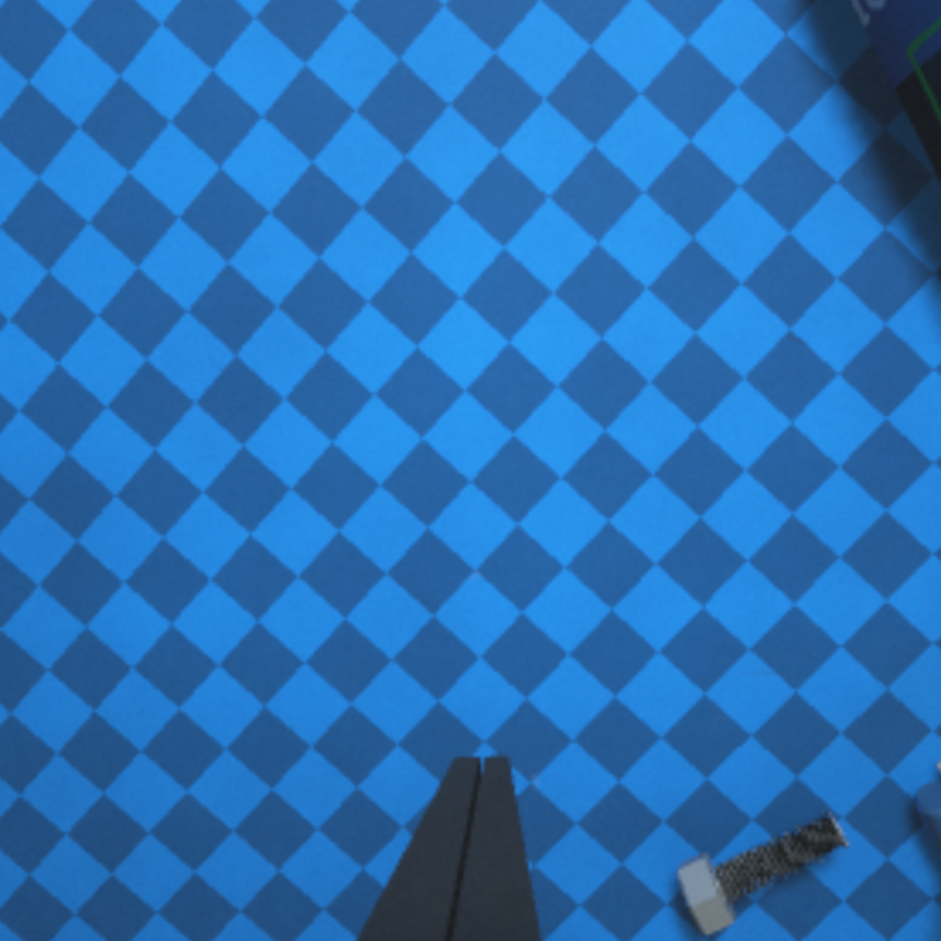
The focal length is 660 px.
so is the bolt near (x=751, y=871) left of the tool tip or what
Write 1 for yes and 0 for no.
0
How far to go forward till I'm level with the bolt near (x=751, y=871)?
3.0 centimeters.
